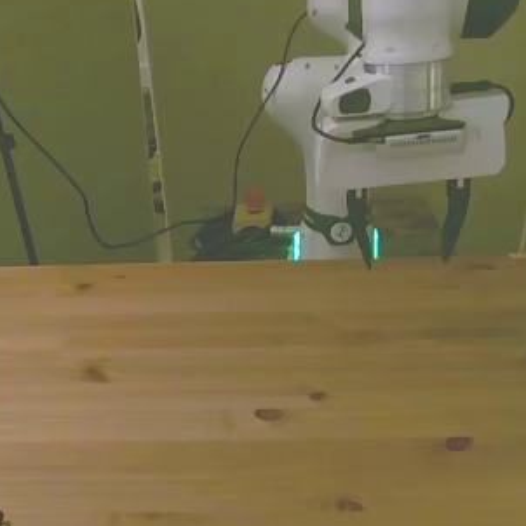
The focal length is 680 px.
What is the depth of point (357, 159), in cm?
69.9
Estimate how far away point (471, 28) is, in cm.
70.3
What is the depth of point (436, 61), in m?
0.647
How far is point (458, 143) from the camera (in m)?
0.690
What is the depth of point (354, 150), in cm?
69.7
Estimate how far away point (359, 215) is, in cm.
73.5
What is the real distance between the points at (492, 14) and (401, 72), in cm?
13.8
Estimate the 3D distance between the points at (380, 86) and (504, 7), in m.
0.166
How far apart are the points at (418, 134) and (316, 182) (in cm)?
11.3
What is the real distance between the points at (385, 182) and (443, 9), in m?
0.171
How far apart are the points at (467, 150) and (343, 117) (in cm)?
13.6
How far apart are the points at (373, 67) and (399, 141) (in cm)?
7.9
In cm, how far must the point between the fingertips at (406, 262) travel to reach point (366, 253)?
5.2
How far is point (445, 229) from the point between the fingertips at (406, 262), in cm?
5.6
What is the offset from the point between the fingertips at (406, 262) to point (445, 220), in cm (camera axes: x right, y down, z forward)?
3.5, -4.4, -2.9
